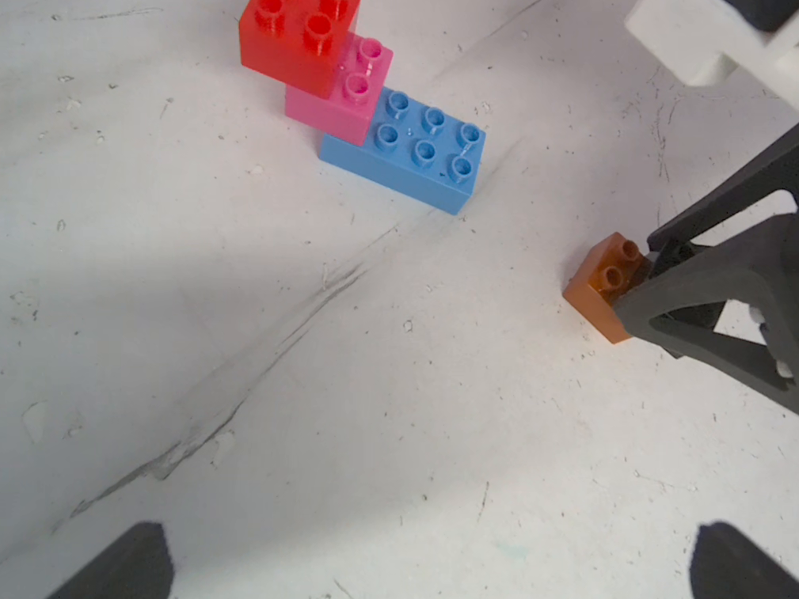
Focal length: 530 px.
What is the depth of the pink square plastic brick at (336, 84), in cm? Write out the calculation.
Actual size ≈ 3.6 cm
Edges: (320, 129), (354, 34)
Size in pixels = √((354 − 320)² + (129 − 34)²) = 101 px
Depth = focal length × actual size / size in pixels = 530 × 3.6 / 101 = 18.9 cm
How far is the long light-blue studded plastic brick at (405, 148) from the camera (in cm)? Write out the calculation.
Actual size ≈ 3.6 cm
Edges: (389, 188), (423, 104)
Size in pixels = √((423 − 389)² + (188 − 104)²) = 91 px
Depth = focal length × actual size / size in pixels = 530 × 3.6 / 91 = 21.0 cm
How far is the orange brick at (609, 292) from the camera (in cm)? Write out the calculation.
Actual size ≈ 3.7 cm
Edges: (590, 323), (638, 248)
Size in pixels = √((638 − 590)² + (323 − 248)²) = 89 px
Depth = focal length × actual size / size in pixels = 530 × 3.7 / 89 = 22.0 cm
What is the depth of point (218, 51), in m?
0.225
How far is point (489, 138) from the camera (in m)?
0.255
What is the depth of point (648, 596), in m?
0.206
